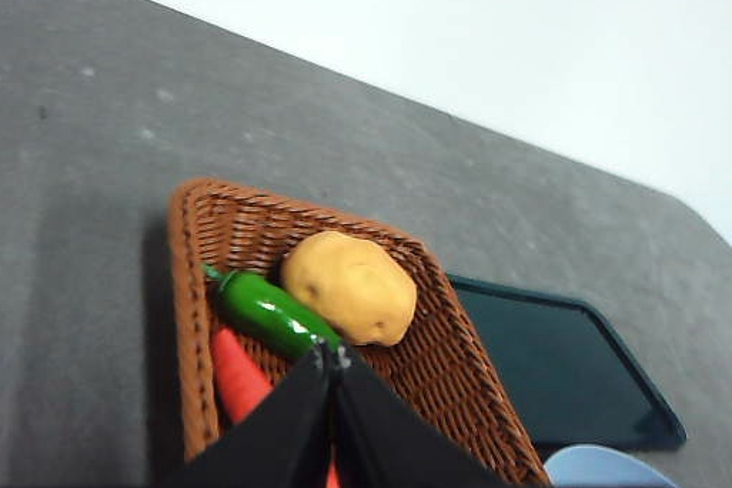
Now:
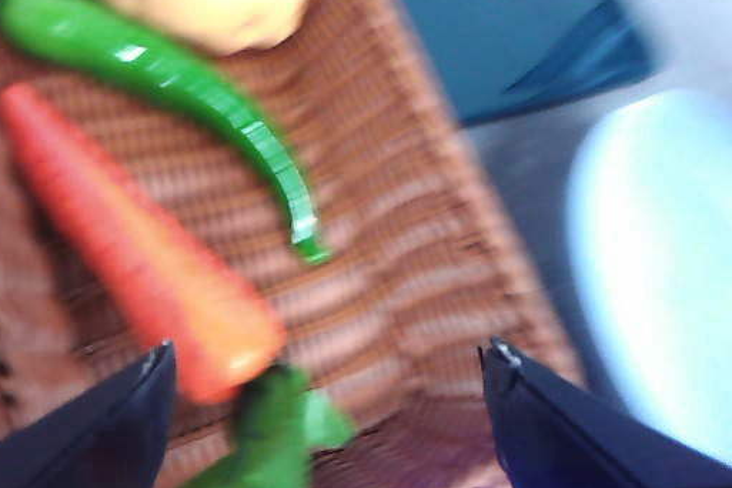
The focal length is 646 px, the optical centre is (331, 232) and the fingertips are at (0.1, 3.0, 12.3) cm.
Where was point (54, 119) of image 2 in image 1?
[245, 354]
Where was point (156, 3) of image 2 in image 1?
[325, 299]
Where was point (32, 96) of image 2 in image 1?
[234, 338]
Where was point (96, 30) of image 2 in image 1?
[283, 307]
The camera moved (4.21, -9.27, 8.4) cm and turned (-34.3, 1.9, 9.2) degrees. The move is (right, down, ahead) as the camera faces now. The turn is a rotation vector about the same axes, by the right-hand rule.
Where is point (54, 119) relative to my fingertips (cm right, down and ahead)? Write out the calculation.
Same point in image 1: (245, 354)
Lens distortion: small
Corrected for the turn = (245, 354) rotated by (34.3, -1.9, -9.2) degrees = (205, -33)
Disparity in y = -33 - 119 = -152 px
Pixels from centre = -33 - 232 = -265 px
Depth = (focal length × move down - pixels from centre × move ahead) / disparity = (646 × (-9.27) - (-265) × 8.4) / (-152) = (-5988.42 - (-2226)) / (-152) = -3762.42 / (-152) = 24.8 cm
Right of the camera = (x - centre x) × depth / focal length = (54 - 331) × 24.8 / 646 = -10.6 cm
Down from the camera = (y - centre y) × depth / focal length = (119 - 232) × 24.8 / 646 = -4.3 cm
From the fingertips = (right, down, depth) - fingertips = (-10.6, -4.3, 24.8) - (0.1, 3.0, 12.3) = (-10.7, -7.3, 12.5) cm
If I closed now, would that point be between the fingertips? no
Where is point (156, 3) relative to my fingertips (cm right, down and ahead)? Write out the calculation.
Same point in image 1: (325, 299)
Lens distortion: small
Corrected for the turn = (325, 299) rotated by (34.3, -1.9, -9.2) degrees = (278, -113)
Disparity in x = 278 - 156 = 122 px
Pixels from centre = 278 - 331 = -53 px
Depth = (focal length × move right - pixels from centre × move ahead) / disparity = (646 × 4.21 - (-53) × 8.4) / 122 = (2719.66 - (-445.2)) / 122 = 3164.86 / 122 = 25.9 cm
Right of the camera = (x - centre x) × depth / focal length = (156 - 331) × 25.9 / 646 = -7.0 cm
Down from the camera = (y - centre y) × depth / focal length = (3 - 232) × 25.9 / 646 = -9.2 cm
From the fingertips = (right, down, depth) - fingertips = (-7.0, -9.2, 25.9) - (0.1, 3.0, 12.3) = (-7.1, -12.2, 13.6) cm
If I closed now, would that point be between the fingertips? no
